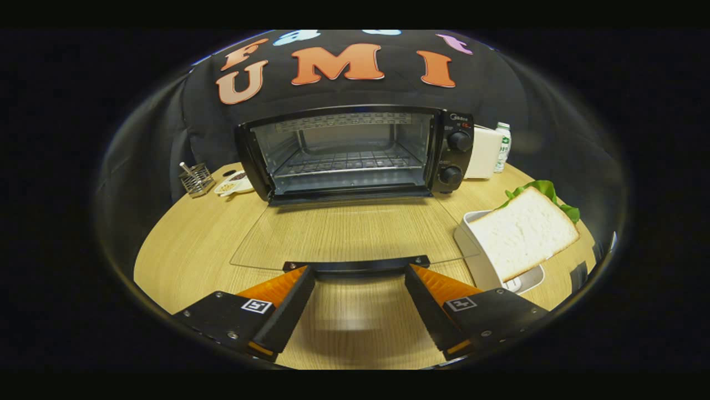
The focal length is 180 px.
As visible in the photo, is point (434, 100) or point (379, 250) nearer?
point (379, 250)

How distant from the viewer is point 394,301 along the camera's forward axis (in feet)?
0.55

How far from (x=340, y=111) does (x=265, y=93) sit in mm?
542

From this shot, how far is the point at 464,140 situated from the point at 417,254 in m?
0.20

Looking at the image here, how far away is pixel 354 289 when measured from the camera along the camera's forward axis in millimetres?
187

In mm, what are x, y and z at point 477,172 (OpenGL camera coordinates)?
(272, 92, -350)

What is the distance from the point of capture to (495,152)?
0.31m

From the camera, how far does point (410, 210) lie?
293 millimetres

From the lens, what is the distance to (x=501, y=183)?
35.7cm

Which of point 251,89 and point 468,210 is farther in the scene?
point 251,89

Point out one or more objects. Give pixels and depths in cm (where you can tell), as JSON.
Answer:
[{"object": "white container", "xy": [477, 250], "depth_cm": 17.0}, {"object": "small wire basket", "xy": [197, 179]}, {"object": "white box", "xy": [483, 153], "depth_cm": 31.6}, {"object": "wooden table", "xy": [183, 250]}, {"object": "glass door", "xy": [344, 233]}, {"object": "white dish", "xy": [233, 183], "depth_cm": 42.1}]

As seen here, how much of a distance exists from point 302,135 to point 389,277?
1.345 feet

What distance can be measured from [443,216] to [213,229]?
1.462 ft

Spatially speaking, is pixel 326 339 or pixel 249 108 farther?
pixel 249 108

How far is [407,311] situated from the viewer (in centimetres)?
15.6

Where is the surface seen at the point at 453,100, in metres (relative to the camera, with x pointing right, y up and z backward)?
(0.359, 0.470, -0.513)

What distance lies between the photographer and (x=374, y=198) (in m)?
0.29

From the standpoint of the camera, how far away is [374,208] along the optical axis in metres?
0.30
